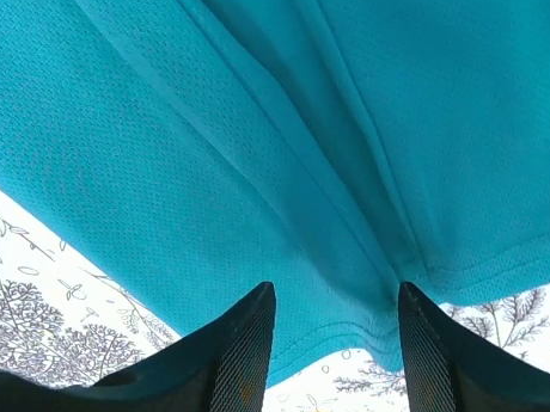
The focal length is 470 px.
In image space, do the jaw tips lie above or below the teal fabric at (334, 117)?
In the photo, the jaw tips are below the teal fabric at (334, 117).

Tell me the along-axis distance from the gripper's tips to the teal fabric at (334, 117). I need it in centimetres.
Still 2.4 cm.

